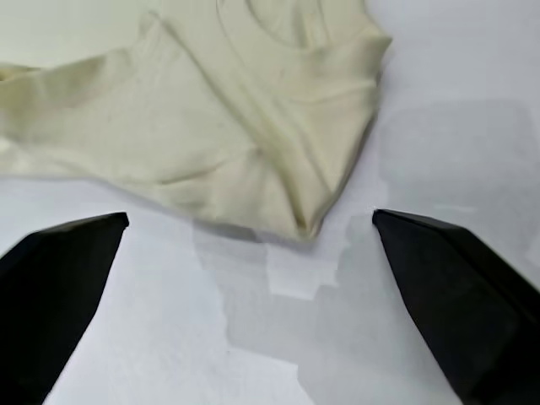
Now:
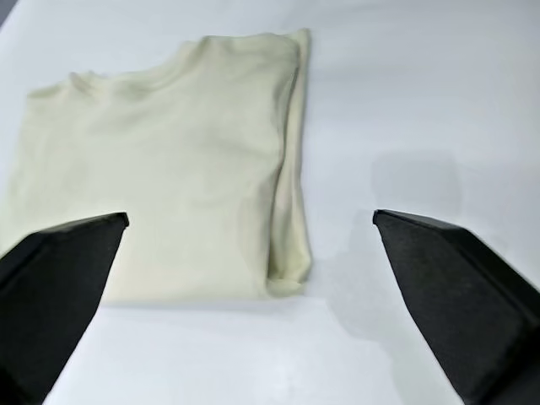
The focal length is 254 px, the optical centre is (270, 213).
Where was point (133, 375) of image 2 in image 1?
hidden
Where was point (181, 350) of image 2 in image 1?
hidden
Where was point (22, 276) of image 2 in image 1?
on the gripper
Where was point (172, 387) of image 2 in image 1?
hidden
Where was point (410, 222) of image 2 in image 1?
on the gripper
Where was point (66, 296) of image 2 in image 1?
on the gripper
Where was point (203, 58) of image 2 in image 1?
out of view
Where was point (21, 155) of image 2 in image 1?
out of view
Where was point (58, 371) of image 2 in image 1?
on the gripper
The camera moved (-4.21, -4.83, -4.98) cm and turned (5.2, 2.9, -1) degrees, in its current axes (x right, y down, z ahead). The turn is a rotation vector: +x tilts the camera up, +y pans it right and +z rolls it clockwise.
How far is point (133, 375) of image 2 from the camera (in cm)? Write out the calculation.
In image 1: hidden, so can't triangulate
Depth ≈ 18.8 cm
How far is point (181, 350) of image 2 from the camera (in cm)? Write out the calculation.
In image 1: hidden, so can't triangulate
Depth ≈ 18.2 cm
